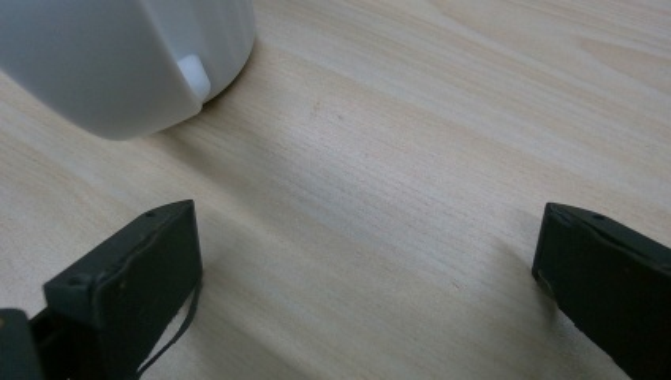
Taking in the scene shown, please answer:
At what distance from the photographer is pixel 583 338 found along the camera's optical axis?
0.090m

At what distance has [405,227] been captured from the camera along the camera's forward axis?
103 mm

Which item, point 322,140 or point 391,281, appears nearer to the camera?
point 391,281

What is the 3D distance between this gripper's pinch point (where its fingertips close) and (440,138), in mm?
37

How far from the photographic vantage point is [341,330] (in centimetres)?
9.0

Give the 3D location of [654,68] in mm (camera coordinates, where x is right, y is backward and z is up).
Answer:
(124, -133, 47)

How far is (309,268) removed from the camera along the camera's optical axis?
97 mm

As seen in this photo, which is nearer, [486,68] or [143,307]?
[143,307]

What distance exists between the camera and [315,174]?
111mm

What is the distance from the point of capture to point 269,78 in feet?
0.425

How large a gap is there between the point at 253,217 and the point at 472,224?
0.066 m

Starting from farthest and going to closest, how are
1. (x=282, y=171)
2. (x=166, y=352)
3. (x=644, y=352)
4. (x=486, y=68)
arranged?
(x=486, y=68)
(x=282, y=171)
(x=166, y=352)
(x=644, y=352)

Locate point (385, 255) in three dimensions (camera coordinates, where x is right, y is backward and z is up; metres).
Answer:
(0.015, -0.099, -0.019)

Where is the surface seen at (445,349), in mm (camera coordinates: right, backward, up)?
(29, -88, -41)

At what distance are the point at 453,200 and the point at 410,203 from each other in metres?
0.014

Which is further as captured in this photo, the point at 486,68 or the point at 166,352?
the point at 486,68

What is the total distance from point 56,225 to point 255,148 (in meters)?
0.063

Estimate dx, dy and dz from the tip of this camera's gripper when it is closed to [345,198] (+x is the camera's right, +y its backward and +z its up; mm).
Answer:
(-5, 5, 4)

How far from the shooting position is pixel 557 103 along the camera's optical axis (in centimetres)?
12.5

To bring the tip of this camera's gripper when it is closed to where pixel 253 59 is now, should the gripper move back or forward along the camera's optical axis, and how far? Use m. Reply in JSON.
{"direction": "forward", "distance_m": 0.022}

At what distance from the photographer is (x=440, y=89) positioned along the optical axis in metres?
0.128

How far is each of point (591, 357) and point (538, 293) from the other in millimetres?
18

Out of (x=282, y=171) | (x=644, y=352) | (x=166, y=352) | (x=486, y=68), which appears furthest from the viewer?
(x=486, y=68)

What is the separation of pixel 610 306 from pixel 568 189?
5.5 cm

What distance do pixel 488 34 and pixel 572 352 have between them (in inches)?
4.71

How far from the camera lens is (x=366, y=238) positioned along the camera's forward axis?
10.1 cm

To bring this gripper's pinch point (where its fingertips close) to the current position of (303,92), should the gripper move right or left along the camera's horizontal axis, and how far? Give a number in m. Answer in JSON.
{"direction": "left", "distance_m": 0.021}
